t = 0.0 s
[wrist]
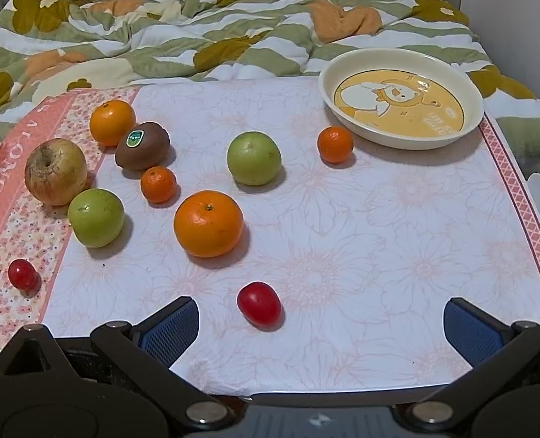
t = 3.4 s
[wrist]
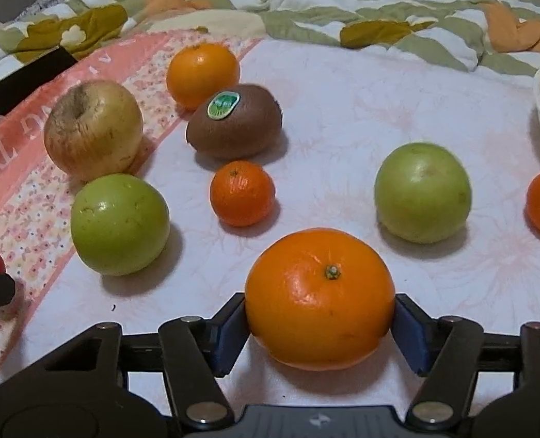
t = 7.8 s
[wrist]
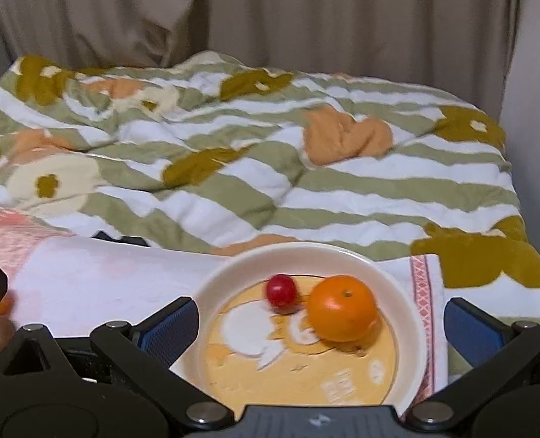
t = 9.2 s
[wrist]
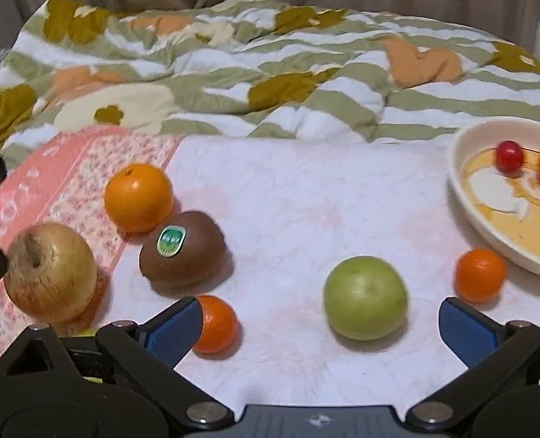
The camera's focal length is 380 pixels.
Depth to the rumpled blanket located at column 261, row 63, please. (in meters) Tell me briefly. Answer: Somewhere near 0.895 m.
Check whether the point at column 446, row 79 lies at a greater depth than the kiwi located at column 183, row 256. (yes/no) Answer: Yes.
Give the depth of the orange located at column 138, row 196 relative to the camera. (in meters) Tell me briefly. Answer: Close to 0.282 m.
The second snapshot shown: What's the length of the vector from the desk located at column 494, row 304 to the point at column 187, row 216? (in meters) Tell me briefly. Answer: ~0.179 m
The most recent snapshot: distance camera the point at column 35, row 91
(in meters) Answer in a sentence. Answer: That's 0.847 m.
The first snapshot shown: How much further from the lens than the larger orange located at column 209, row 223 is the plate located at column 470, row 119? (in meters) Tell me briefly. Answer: 0.096 m farther.
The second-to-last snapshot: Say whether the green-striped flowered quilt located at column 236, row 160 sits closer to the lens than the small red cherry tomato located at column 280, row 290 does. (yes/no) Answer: No.
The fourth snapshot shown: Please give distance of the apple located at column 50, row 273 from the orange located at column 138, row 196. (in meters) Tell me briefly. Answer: roughly 0.091 m
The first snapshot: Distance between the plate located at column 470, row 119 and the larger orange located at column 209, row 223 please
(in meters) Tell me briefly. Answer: Straight line: 0.324 m.
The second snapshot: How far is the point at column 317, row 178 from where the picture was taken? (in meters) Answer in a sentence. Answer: It's roughly 0.235 m from the lens.
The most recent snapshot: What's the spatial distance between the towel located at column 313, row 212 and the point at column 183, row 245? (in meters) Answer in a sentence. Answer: I'd say 0.113 m.
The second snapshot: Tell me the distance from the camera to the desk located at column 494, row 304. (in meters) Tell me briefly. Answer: 0.167 m, roughly.
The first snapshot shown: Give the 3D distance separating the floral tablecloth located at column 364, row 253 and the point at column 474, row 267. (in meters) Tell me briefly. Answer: Just about 0.101 m.
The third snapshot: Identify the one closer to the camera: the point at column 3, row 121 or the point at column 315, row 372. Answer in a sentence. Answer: It's the point at column 315, row 372.
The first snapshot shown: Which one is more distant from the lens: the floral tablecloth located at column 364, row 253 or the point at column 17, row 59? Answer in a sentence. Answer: The farther one is the point at column 17, row 59.
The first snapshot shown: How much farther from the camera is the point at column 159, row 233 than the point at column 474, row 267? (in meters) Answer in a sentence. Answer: The point at column 159, row 233 sits 0.050 m further back.
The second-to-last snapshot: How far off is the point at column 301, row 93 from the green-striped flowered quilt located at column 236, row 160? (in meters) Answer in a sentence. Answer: They're about 0.406 m apart.
